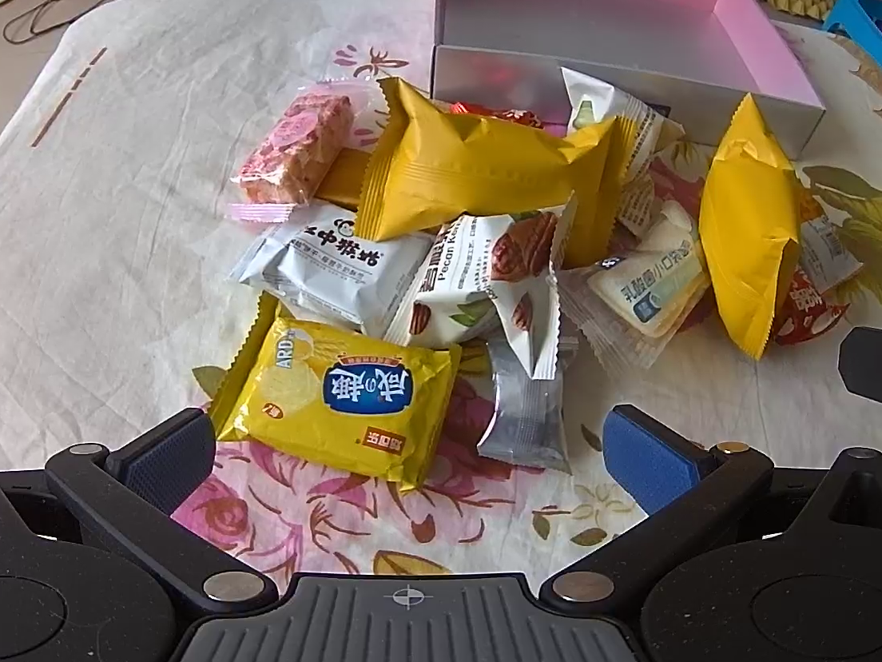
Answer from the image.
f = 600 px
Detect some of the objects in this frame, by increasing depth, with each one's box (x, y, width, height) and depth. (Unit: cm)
yellow snack packet: [699, 94, 101, 265], 21.4 cm
white snack packet: [477, 333, 101, 140], 22.0 cm
yellow snack packet: [210, 295, 251, 196], 22.1 cm
white snack packet: [385, 202, 189, 177], 22.1 cm
yellow snack packet: [355, 78, 276, 189], 24.4 cm
white snack packet: [231, 200, 200, 138], 26.4 cm
white brown snack packet: [798, 187, 66, 109], 27.3 cm
white snack packet: [562, 68, 123, 117], 28.9 cm
yellow snack packet: [315, 148, 56, 63], 30.3 cm

